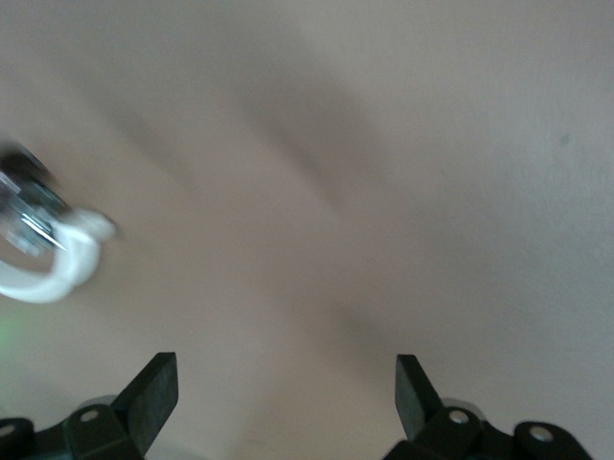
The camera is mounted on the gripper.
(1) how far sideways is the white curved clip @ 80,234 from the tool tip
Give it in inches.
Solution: I need to move sideways to line up with the white curved clip @ 80,234, and the move is 6.3 in left.
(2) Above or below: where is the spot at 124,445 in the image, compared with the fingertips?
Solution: In the image, the spot at 124,445 is below the fingertips.
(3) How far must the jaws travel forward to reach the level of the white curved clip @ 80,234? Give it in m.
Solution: Projected onto the approach axis, the distance from the fingertips to the white curved clip @ 80,234 comes to 0.114 m.
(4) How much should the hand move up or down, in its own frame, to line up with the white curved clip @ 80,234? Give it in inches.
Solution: The gripper's vertical error to the white curved clip @ 80,234, expressed in its own frame, is 2.1 in up.
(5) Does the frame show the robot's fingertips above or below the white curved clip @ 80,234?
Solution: The robot's fingertips appear below the white curved clip @ 80,234 in the frame.
